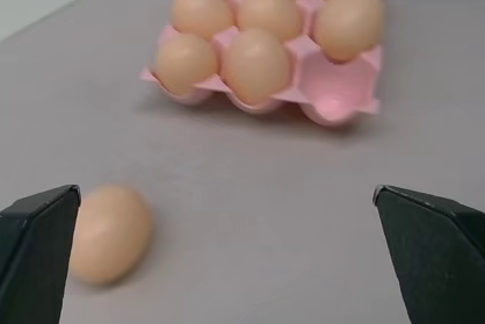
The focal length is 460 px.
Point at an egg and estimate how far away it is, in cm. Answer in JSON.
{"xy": [113, 231], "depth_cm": 18.7}
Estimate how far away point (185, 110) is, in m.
0.278
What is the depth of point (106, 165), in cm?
24.9
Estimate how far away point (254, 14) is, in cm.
27.5
